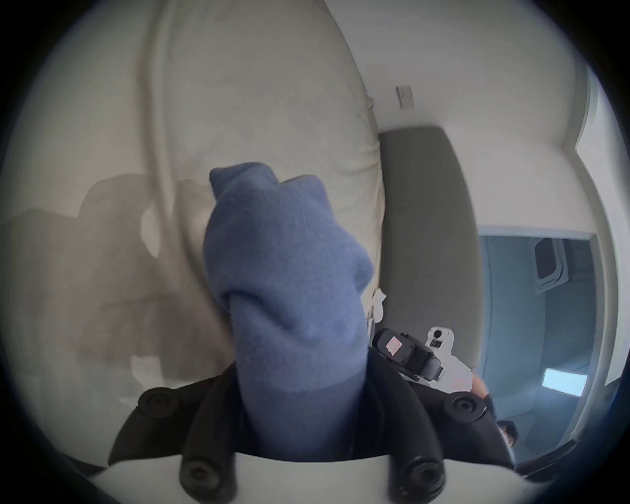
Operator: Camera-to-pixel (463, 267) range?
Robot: 25.4 in
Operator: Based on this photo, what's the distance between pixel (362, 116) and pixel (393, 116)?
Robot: 27.4 in
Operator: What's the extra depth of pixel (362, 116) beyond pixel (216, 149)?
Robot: 20.1 in
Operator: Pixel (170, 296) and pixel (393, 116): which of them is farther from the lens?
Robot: Pixel (393, 116)
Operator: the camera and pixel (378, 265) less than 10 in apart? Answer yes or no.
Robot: No
